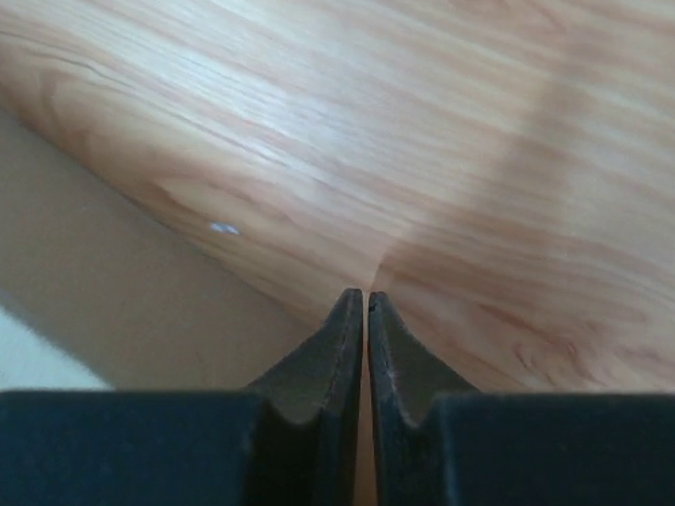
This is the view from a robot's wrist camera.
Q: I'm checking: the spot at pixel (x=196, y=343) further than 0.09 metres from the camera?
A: Yes.
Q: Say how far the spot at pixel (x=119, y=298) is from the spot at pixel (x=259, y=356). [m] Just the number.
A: 0.041
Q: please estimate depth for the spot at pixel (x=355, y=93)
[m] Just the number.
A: 0.141
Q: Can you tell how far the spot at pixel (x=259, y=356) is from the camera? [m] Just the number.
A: 0.149
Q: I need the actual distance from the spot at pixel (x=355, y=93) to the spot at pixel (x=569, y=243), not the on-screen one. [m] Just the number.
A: 0.071
